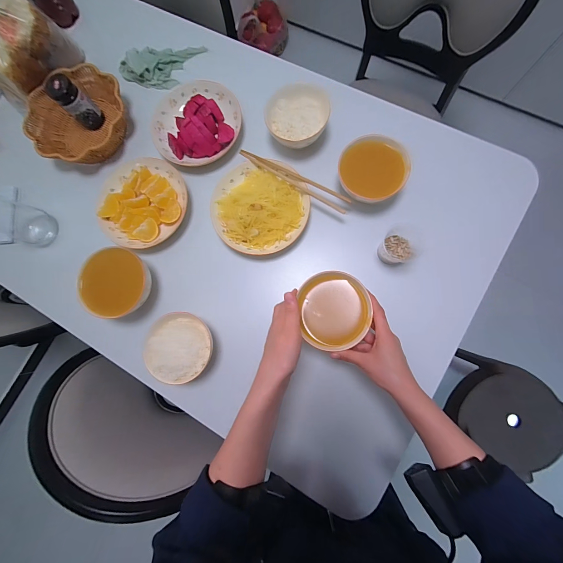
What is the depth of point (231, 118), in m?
0.58
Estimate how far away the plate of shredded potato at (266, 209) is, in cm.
55.4
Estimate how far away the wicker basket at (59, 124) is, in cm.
62.3
